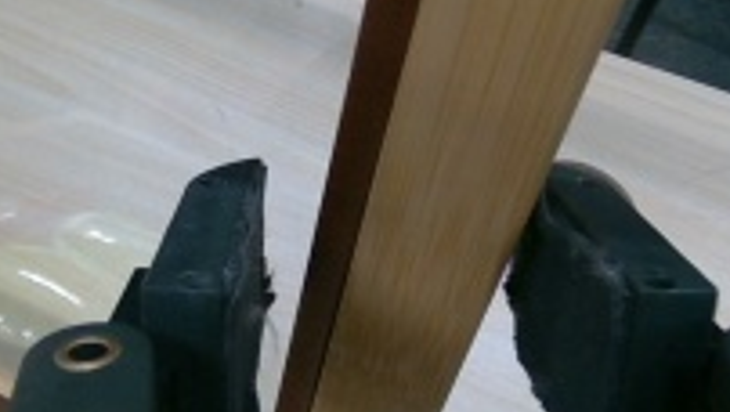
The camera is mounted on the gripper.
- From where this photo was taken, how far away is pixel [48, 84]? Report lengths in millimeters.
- 319 millimeters.
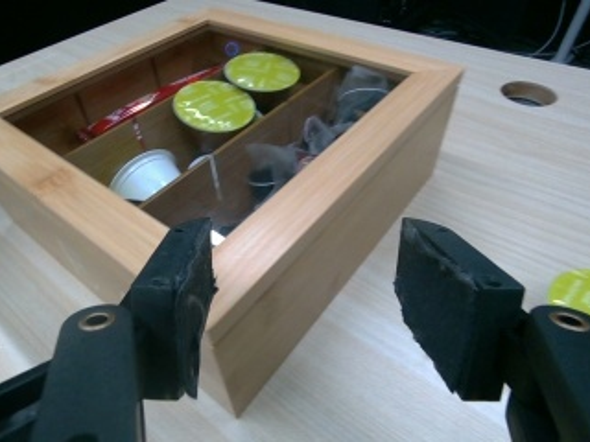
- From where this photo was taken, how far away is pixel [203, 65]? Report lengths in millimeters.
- 358 millimeters.
